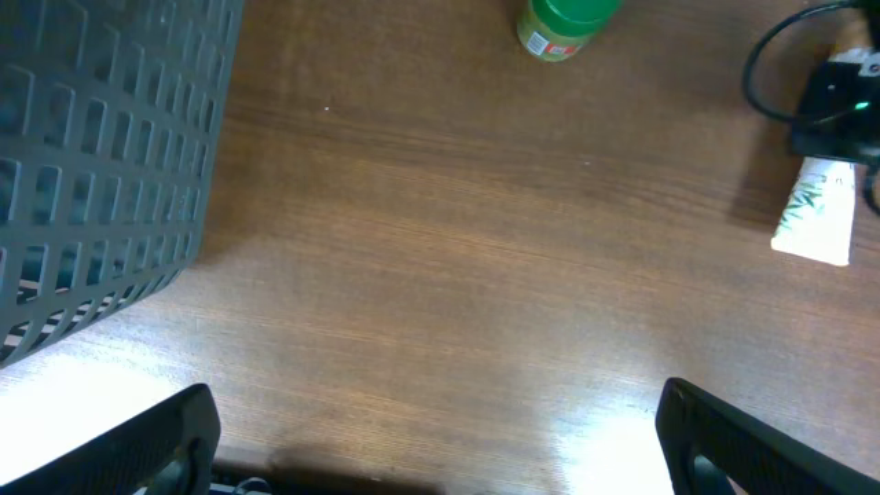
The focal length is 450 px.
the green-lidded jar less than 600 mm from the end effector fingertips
Yes.
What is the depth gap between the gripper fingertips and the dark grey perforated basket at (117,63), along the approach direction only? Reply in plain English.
177 mm from the fingertips.
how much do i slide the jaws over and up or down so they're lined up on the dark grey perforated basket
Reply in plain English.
The offset is 168 mm left and 57 mm up.
